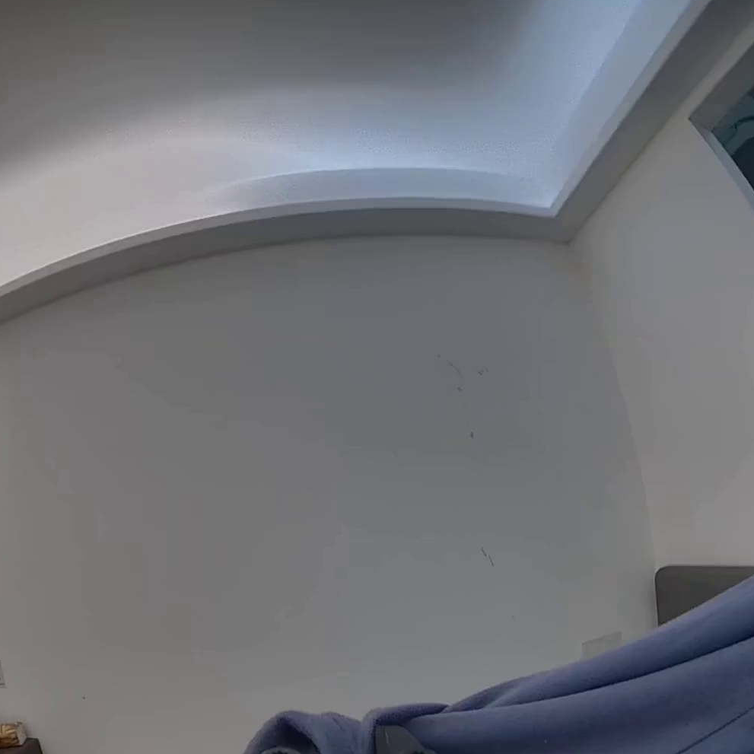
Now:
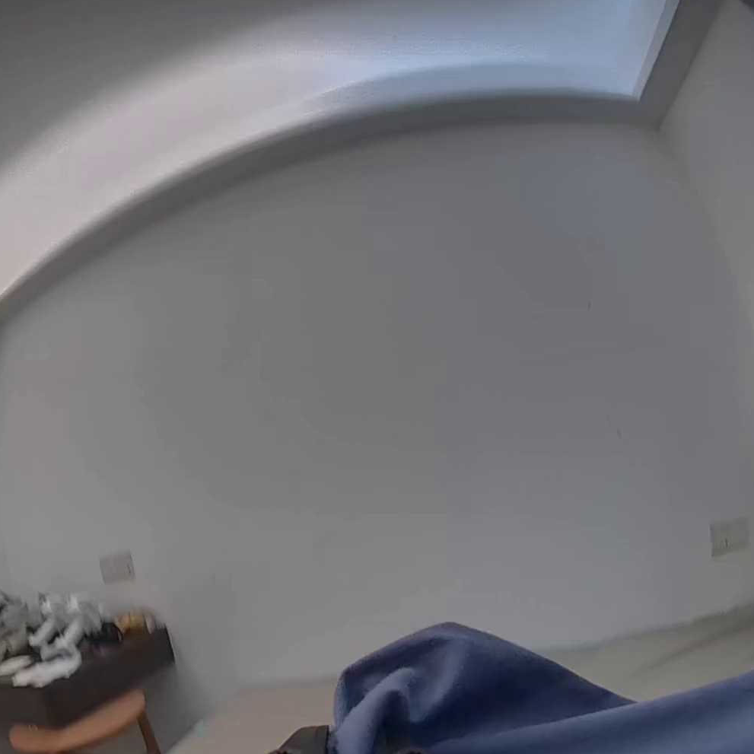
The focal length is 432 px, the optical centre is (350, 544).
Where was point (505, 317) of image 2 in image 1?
[385, 446]
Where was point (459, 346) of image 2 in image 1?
[336, 476]
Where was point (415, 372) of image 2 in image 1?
[288, 501]
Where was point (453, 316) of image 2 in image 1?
[332, 443]
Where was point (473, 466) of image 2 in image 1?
[343, 600]
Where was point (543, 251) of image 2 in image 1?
[432, 375]
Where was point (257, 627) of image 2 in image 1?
[129, 748]
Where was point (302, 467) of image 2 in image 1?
[171, 593]
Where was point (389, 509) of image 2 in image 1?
[257, 641]
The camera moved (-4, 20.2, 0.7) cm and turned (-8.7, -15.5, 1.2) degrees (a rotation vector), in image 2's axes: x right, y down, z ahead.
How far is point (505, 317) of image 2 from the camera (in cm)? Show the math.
In image 1: (385, 446)
Lens distortion: too large to triangulate
Depth ≈ 114.8 cm
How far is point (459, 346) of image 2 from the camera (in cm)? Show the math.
In image 1: (336, 476)
Lens distortion: too large to triangulate
Depth ≈ 119.0 cm
